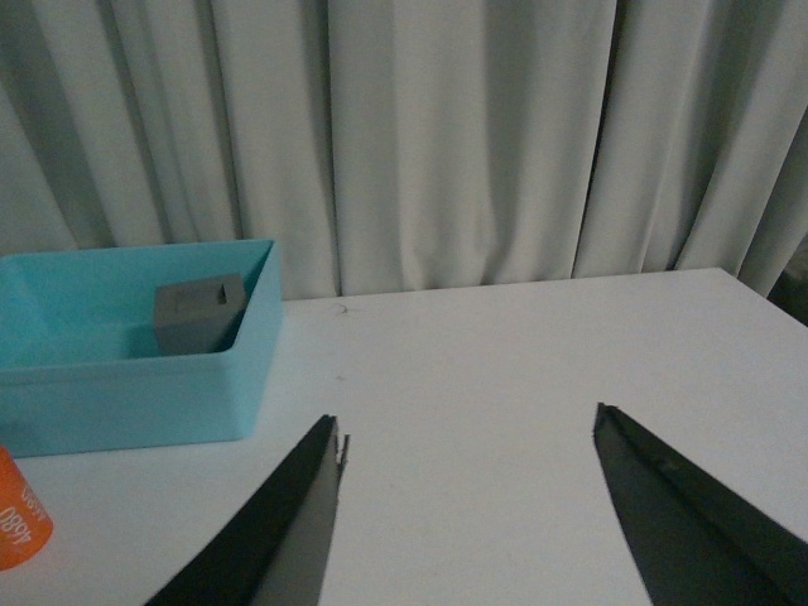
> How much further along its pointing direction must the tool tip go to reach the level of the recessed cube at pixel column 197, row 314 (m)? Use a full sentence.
The forward offset of the recessed cube at pixel column 197, row 314 from the gripper's fingertips along the gripper's axis is 0.348 meters.
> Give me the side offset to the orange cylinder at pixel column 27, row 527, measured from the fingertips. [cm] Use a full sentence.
Laterally, the orange cylinder at pixel column 27, row 527 lies away from the gripper tips by 28.4 centimeters to the left.
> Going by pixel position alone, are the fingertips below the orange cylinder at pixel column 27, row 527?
No.
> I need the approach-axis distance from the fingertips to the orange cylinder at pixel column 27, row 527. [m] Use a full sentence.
Projected onto the approach axis, the distance from the fingertips to the orange cylinder at pixel column 27, row 527 comes to 0.158 meters.
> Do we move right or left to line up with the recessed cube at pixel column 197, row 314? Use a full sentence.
For alignment with the recessed cube at pixel column 197, row 314, the direction of travel is left.
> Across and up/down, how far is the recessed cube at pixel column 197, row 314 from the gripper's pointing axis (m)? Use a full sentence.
The sideways and vertical offset from the gripper's axis to the recessed cube at pixel column 197, row 314 is 0.213 meters to the left and 0.183 meters down.
